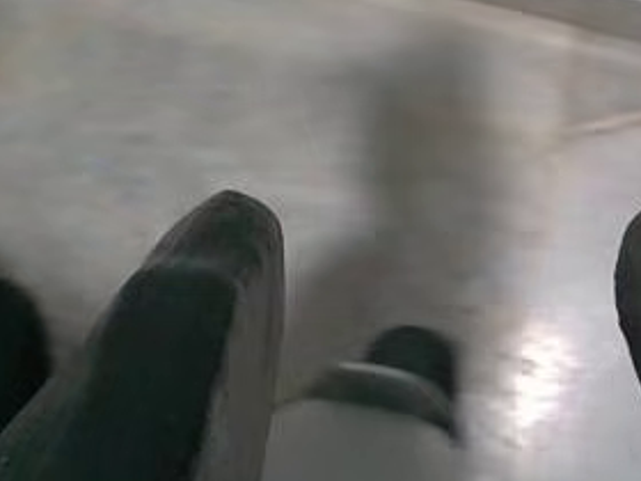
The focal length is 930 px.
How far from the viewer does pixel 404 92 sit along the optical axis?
0.648m

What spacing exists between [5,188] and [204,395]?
2.211 ft

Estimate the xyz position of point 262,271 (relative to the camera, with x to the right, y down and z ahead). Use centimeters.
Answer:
(-0.5, 0.3, 8.5)

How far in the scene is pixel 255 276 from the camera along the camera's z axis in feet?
0.271

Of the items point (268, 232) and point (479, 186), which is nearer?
point (268, 232)

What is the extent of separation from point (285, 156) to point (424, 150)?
3.91 inches

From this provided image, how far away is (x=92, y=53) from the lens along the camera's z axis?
0.688 meters

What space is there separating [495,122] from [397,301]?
0.465 feet

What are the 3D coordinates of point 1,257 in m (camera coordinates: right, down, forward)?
(-0.234, 0.011, 0.700)

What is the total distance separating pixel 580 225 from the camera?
24.73 inches

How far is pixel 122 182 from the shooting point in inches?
26.89

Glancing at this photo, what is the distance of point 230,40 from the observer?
669 millimetres

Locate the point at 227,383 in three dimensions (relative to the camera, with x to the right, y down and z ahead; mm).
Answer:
(-7, 10, 70)

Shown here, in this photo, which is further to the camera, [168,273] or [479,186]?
[479,186]

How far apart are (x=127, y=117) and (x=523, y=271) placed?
30.5 cm

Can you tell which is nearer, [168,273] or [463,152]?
[168,273]

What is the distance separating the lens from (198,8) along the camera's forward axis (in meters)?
0.673

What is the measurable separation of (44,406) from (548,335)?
593 millimetres

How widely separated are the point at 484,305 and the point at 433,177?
9.5cm

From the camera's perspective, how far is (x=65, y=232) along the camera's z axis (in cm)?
69.1

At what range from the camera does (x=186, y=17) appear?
0.675 metres
